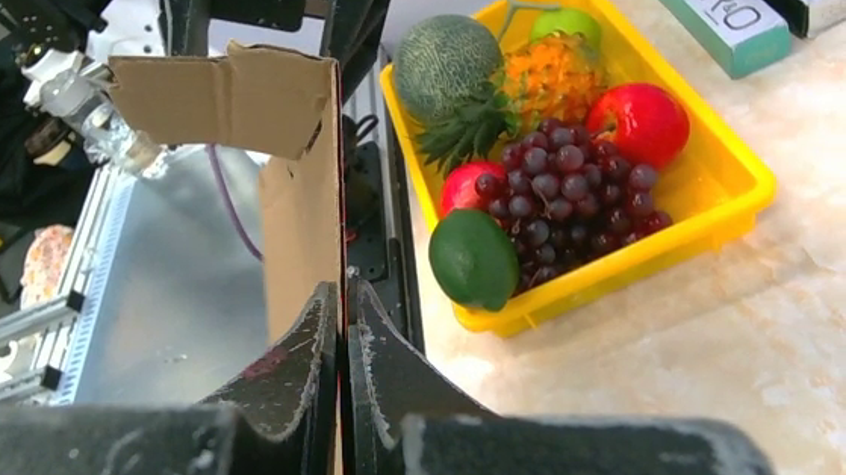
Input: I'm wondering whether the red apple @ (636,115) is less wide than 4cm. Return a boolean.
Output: False
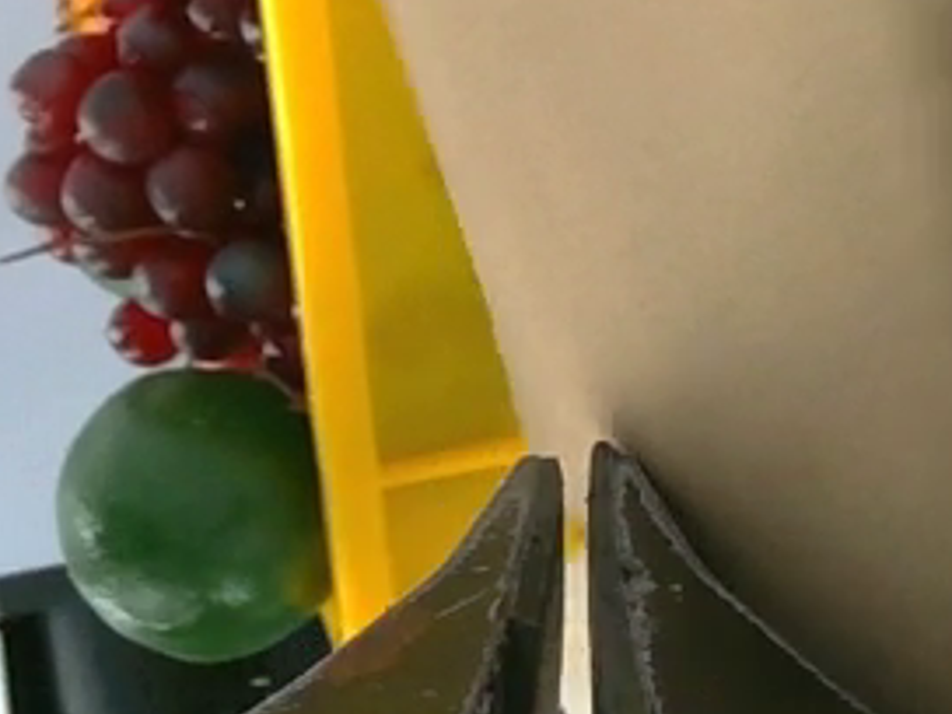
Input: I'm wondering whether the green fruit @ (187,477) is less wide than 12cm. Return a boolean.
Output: True
